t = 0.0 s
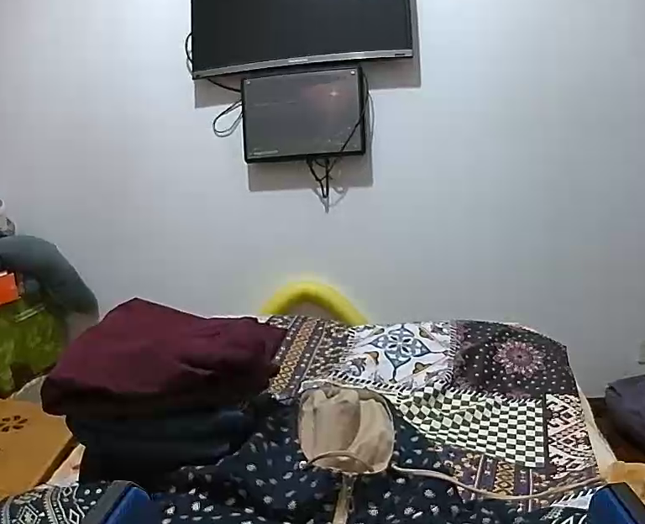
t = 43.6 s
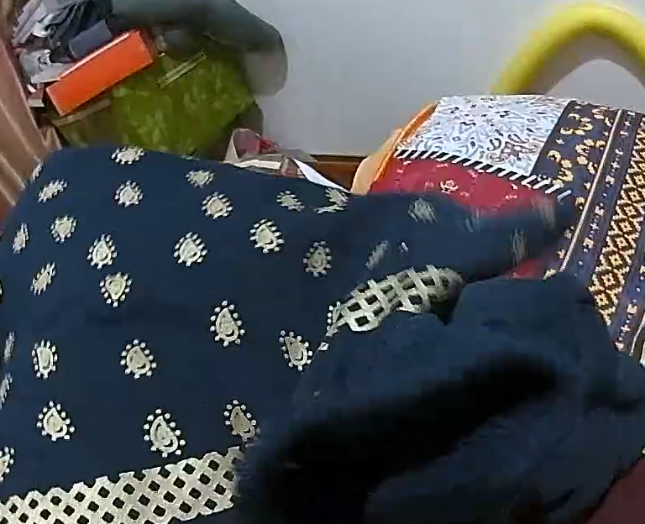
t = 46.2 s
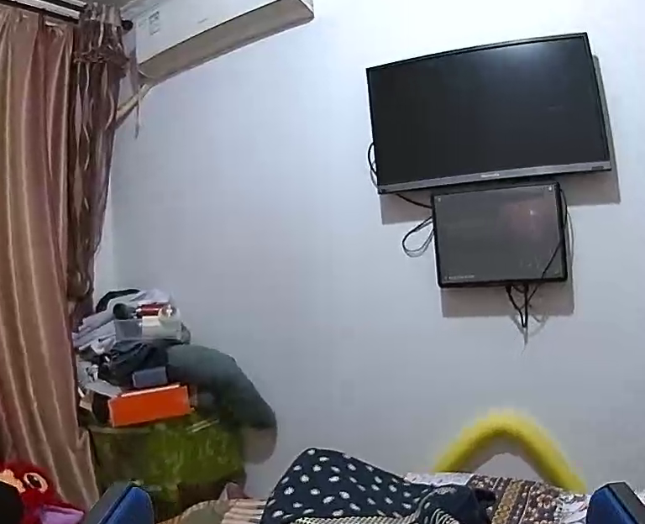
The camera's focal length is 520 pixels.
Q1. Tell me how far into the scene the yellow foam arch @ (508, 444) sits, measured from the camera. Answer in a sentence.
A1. The depth is 1.40 metres.

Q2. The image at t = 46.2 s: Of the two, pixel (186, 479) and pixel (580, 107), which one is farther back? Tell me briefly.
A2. Farther: pixel (186, 479)

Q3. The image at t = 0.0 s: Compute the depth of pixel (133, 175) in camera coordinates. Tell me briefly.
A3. 1.73 metres.

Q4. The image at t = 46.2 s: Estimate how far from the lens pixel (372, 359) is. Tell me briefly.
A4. Around 1.64 metres.

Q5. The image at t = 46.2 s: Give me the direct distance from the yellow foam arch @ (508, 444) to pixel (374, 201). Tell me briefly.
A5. Close to 0.87 metres.

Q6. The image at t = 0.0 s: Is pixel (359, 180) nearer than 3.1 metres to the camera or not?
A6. yep

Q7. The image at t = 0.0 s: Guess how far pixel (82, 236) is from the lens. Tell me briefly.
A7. Roughly 1.80 metres.

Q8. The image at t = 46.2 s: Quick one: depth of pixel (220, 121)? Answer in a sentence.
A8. I'd say 1.94 metres.

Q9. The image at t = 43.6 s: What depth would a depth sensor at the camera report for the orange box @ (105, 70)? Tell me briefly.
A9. Roughly 1.14 metres from the viewpoint.

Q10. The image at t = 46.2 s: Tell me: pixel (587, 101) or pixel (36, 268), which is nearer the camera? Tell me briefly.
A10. Pixel (587, 101), I think.

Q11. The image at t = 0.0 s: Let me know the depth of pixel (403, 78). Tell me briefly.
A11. Somewhere near 1.54 metres.

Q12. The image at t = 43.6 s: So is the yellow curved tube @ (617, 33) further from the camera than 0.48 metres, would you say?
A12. yep

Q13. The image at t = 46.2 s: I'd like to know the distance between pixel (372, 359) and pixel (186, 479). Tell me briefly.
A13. Best guess: 0.74 metres.

